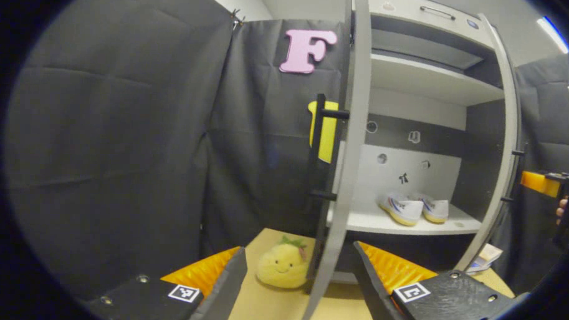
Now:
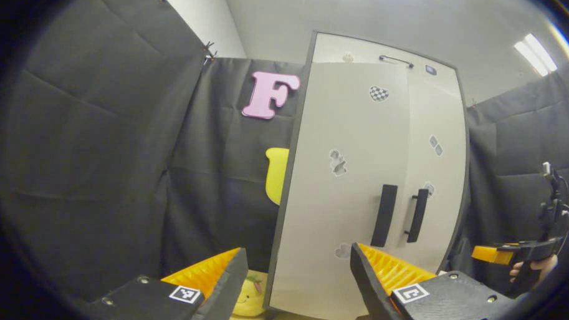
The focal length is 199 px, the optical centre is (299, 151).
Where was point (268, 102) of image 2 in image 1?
[306, 57]
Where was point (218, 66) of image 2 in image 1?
[248, 29]
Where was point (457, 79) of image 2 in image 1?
[499, 36]
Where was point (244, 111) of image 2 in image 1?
[282, 68]
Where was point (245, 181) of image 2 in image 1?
[288, 137]
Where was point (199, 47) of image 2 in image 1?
[225, 15]
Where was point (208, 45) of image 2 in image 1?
[234, 12]
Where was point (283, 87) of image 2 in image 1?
[319, 42]
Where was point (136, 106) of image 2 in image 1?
[166, 73]
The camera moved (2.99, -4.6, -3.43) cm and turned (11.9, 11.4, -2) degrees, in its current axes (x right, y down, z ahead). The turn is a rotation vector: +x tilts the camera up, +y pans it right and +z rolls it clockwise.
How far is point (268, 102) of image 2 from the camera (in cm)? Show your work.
Same point in image 1: (306, 57)
Lens distortion: too large to triangulate
Depth: about 105.1 cm
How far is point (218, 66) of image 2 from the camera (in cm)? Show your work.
Same point in image 1: (248, 29)
Lens distortion: too large to triangulate
Depth: about 110.8 cm
